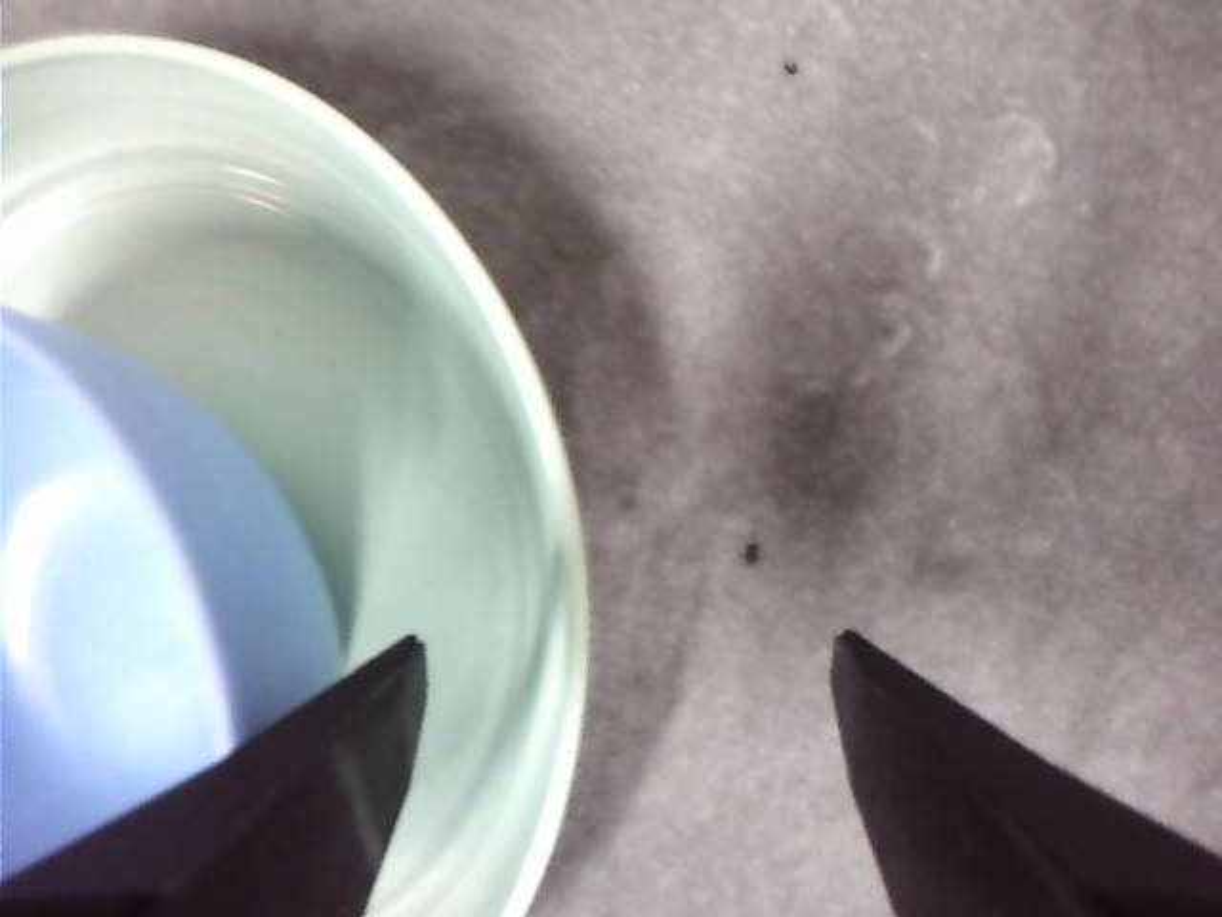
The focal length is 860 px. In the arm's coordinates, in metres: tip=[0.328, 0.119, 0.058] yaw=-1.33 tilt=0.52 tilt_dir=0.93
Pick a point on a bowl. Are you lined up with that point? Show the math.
Bowl: pixel (115, 612)
Spot straight below the gripper: (691, 626)
Error right in the picture ≈ -0.119 m
Error up in the picture ≈ -0.003 m
Picture right, in the arm's axes = (cos(yaw), sin(yaw)) = (cos(-1.33), sin(-1.33)) = (0.238, -0.971)
Picture up, in the arm's axes = (-sin(yaw), cos(yaw)) = (0.971, 0.238)
Move = error right · picture right + error up · picture up = -0.119 · (0.238, -0.971) + (-0.003) · (0.971, 0.238) = (-0.031, 0.115) m
Target = tip + move = (0.328, 0.119) + (-0.031, 0.115) = (0.297, 0.234) m
Length of the move = √((-0.031)² + 0.115²) = 0.119 m
Lined up (within 0.02 m)? 0.119 ≥ 0.02, so no
